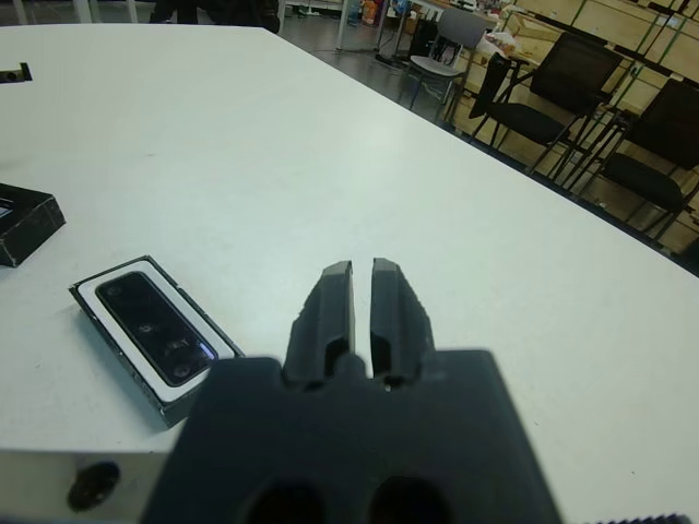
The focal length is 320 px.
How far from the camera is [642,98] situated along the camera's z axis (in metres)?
1.680

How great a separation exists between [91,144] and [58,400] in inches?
10.76

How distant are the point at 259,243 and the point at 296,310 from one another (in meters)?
0.077

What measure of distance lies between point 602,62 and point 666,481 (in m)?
2.217

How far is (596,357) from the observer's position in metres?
0.284

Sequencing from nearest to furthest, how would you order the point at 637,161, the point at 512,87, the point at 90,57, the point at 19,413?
the point at 19,413 → the point at 90,57 → the point at 637,161 → the point at 512,87

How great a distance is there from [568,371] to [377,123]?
438mm

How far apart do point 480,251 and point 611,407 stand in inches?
6.99

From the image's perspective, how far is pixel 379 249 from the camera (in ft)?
1.035

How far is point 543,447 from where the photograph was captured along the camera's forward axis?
0.710ft

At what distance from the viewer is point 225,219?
0.292 m

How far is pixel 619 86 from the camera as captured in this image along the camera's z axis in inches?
68.84

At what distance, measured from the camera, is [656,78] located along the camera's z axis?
5.272 feet

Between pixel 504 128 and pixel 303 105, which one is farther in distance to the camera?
pixel 504 128

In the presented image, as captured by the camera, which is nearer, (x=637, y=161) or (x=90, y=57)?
(x=90, y=57)

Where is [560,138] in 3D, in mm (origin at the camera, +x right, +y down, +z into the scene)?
(1060, -754, 1708)

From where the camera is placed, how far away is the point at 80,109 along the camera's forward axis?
0.358m

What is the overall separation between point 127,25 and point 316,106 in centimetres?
41.4

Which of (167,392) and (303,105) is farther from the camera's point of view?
(303,105)

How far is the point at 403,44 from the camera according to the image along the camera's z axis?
3.286 m

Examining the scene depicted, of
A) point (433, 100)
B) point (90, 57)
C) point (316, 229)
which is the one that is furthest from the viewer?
point (433, 100)

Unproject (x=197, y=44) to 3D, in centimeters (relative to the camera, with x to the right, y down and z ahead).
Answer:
(-29.7, -42.9, 58.2)

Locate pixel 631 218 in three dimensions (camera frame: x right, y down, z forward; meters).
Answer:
(1.571, -0.357, 1.860)
